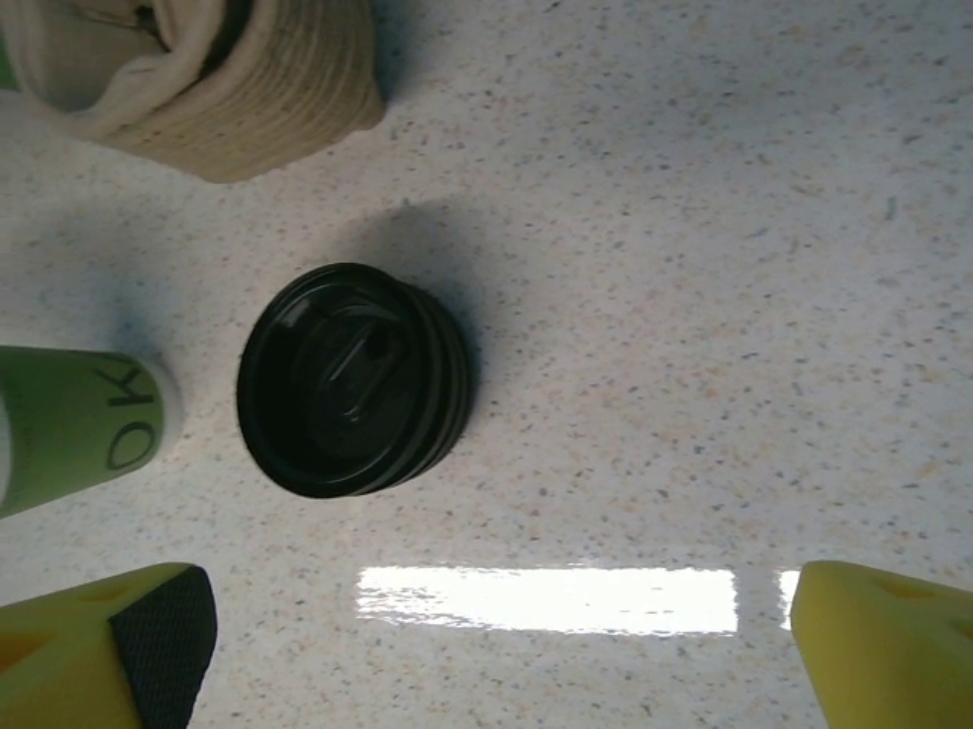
**Question:** Suppose the cup at pixel (85, 416) is pushed on its left side, camera view. Does it slide toward the black lid at pixel (356, 383)?
**Answer:** Yes

**Question:** Is the list [the black lid at pixel (356, 383), the cup at pixel (85, 416)] already sorted by image x from largest to smallest, with x growing rightward?
**Answer:** Yes

